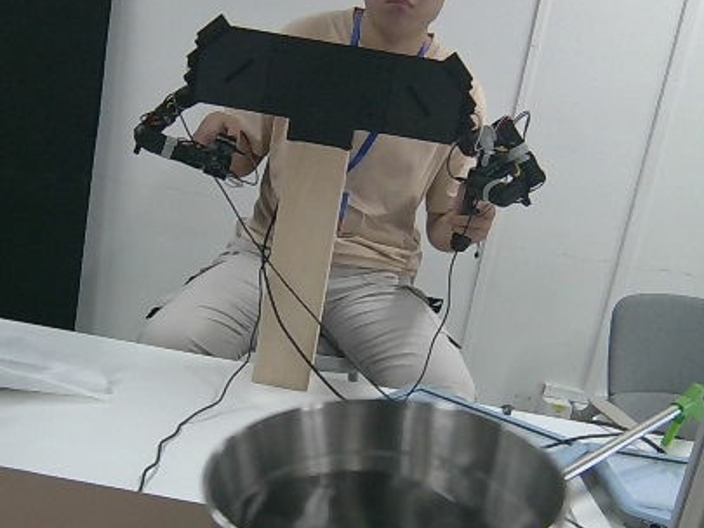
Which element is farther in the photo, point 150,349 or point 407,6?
point 407,6

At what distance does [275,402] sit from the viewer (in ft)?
4.056

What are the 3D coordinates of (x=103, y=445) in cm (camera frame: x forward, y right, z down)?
(98.8, -31.1, 22.7)

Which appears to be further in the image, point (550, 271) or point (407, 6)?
point (550, 271)

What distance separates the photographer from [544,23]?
8.104 ft

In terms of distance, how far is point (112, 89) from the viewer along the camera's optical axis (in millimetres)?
2470

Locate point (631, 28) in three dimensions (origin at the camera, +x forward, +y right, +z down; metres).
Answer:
(2.481, 0.827, -0.697)

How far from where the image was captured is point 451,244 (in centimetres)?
153.1

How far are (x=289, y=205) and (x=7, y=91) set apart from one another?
1.499 meters

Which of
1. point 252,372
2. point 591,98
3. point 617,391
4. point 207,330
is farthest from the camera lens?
point 591,98

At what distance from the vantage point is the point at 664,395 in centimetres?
206.8

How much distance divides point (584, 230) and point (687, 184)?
0.335m

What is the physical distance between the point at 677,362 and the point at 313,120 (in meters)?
1.288

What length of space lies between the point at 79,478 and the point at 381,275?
3.039 feet

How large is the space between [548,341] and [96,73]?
1641 millimetres

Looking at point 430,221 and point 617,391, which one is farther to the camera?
point 617,391

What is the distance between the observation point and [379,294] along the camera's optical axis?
1666 millimetres

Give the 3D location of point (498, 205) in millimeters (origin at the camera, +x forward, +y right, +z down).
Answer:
(1313, 232, -92)

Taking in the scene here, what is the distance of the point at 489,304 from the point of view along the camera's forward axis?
2643 mm

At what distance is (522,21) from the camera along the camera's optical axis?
2.470 metres

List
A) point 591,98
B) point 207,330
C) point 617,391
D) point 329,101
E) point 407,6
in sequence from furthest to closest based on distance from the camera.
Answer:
point 591,98 > point 617,391 > point 407,6 > point 207,330 > point 329,101

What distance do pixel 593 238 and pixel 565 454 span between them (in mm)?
1566

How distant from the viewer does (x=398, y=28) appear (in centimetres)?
169.7
